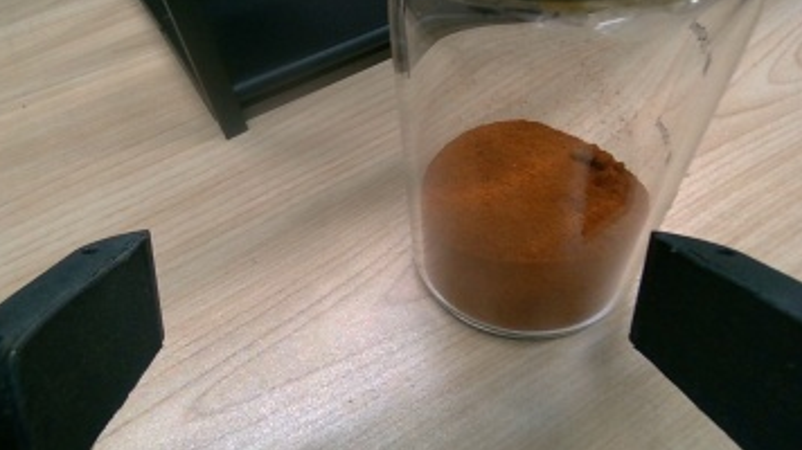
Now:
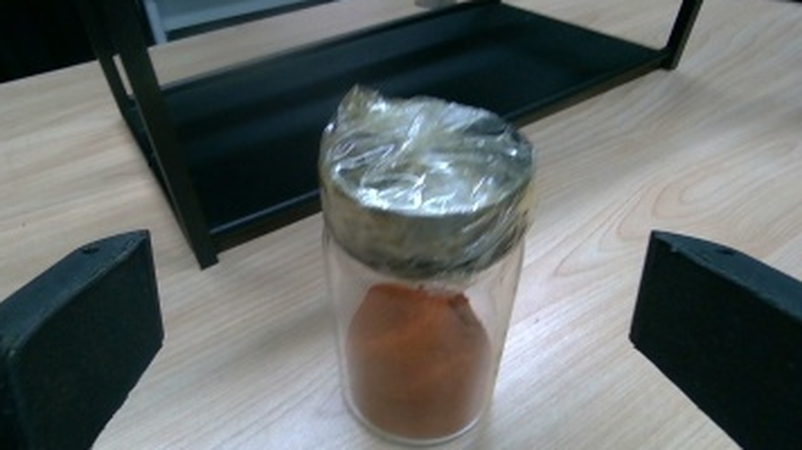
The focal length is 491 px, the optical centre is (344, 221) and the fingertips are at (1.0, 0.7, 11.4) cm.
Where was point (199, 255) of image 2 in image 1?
[223, 124]
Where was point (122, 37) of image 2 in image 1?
out of view
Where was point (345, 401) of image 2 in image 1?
[423, 283]
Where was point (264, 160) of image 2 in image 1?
[302, 10]
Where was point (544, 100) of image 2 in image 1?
out of view
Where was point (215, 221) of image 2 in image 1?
[241, 75]
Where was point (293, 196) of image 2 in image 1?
[343, 41]
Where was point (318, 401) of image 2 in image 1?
[385, 284]
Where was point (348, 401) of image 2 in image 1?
[426, 283]
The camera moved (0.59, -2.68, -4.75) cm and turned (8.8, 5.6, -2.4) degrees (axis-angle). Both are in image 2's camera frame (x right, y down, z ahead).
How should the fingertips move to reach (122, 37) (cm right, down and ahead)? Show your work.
In image 1: out of view, so can't triangulate
Depth by eye ≈ 15.3 cm
Right of the camera = (x − centre x) × depth ÷ focal length = (122 − 344) × 15.3 ÷ 491 = -6.9 cm
Down from the camera = (y − centre y) × depth ÷ focal length = (37 − 221) × 15.3 ÷ 491 = -5.7 cm
Offset = (right, down, depth) − fingertips = (-6.9, -5.7, 15.3) − (1.0, 0.7, 11.4) = (-7.9, -6.4, 3.9) cm
Between the fingers? no
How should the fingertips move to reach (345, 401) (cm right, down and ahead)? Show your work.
In image 1: (423, 283)
Lens distortion: small
Corrected for the turn = (423, 283) rotated by (-8.8, -5.6, 2.4) degrees = (372, 363)
Parallax in y = 363 − 401 = -38 px
Pixels from centre = 363 − 221 = 142 px
Depth = (focal length × move down − pixels from centre × move ahead) ÷ parallax = (491 × (-2.68) − 142 × (-4.75)) ÷ (-38) = (-1315.88 − (-674.5)) ÷ (-38) = -641.38 ÷ (-38) = 16.9 cm
Right of the camera = (x − centre x) × depth ÷ focal length = (345 − 344) × 16.9 ÷ 491 = 0.0 cm
Down from the camera = (y − centre y) × depth ÷ focal length = (401 − 221) × 16.9 ÷ 491 = 6.2 cm
Offset = (right, down, depth) − fingertips = (0.0, 6.2, 16.9) − (1.0, 0.7, 11.4) = (-1.0, 5.5, 5.5) cm
Between the fingers? no
